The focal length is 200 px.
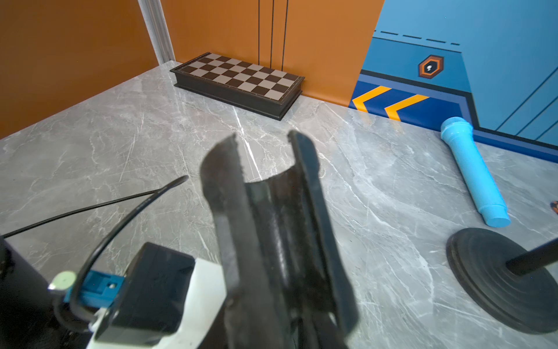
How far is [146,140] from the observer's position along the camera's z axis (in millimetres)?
380

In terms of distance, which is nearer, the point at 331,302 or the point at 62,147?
the point at 331,302

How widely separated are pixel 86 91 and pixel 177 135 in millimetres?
321

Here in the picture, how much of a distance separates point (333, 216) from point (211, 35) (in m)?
0.579

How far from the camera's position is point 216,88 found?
0.477 meters

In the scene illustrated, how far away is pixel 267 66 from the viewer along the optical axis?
1.846 ft

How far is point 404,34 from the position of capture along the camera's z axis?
0.405 m

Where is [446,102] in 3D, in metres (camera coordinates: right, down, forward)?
(0.401, -0.146, 0.451)

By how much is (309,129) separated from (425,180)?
0.768ft

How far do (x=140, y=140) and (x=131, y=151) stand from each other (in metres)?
0.030

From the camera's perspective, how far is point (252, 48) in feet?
1.793

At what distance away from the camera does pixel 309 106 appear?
498mm

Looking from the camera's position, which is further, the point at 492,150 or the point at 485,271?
the point at 492,150

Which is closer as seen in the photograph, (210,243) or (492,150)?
(210,243)

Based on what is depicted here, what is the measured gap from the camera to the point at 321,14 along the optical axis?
0.438 m

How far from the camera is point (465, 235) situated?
0.872ft

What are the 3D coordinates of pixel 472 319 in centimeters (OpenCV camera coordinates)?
(22.3, 15.5, 21.9)
